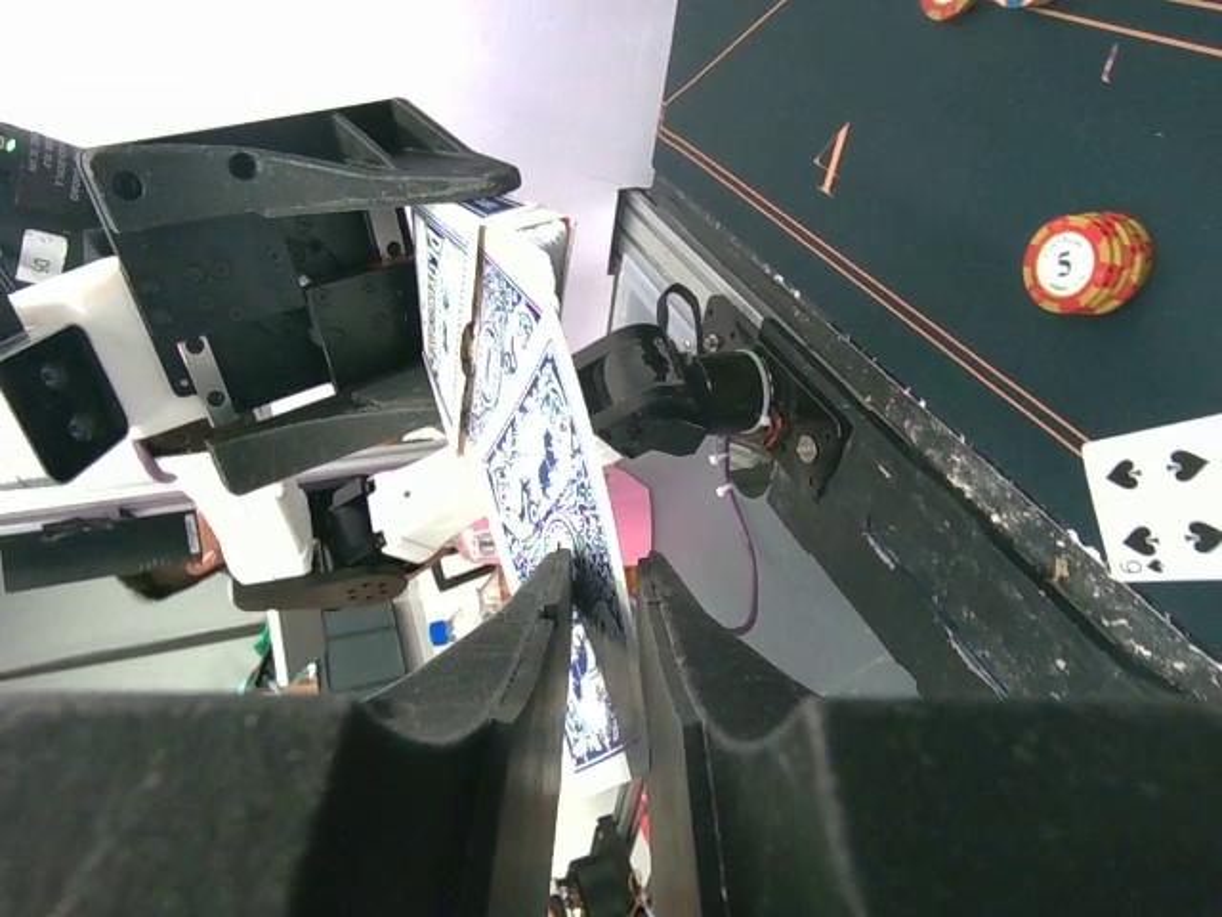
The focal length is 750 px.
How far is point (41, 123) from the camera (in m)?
0.575
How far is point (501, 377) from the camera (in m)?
0.182
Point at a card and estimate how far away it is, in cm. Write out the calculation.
Position in the image: (1156, 478)
Edge pixels: (1152, 430), (1156, 579)
Apparent size = √((1156 - 1152)² + (579 - 430)²) = 149 px
True size ≈ 6.4 cm
Distance from the camera = focal length × true size / apparent size = 750 × 6.4 / 149 = 32.2 cm
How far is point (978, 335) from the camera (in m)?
0.388
